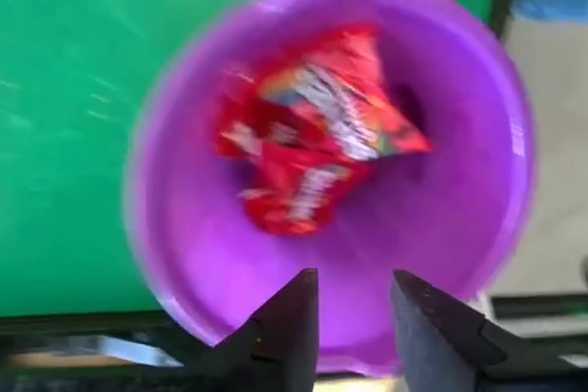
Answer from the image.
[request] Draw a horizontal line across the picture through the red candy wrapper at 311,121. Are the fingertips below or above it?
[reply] below
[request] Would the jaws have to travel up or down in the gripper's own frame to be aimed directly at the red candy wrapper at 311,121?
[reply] up
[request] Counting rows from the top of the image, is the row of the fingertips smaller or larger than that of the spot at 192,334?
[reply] smaller
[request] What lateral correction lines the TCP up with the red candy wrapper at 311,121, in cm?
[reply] 1.5 centimeters left
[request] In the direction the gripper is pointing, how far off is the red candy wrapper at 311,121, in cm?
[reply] 9.8 centimeters
